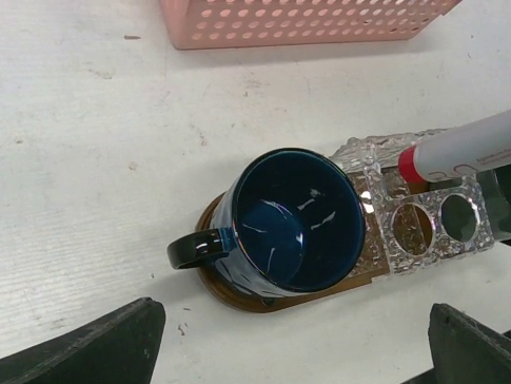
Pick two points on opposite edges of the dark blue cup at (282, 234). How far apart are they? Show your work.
Real size: about 10.1 cm
Edge pixels: (232, 285), (343, 174)
Apparent size = sqrt((343 - 232)^2 + (285 - 174)^2) = 157 px
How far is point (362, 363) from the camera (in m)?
0.405
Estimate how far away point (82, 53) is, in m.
0.348
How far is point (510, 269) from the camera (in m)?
0.505
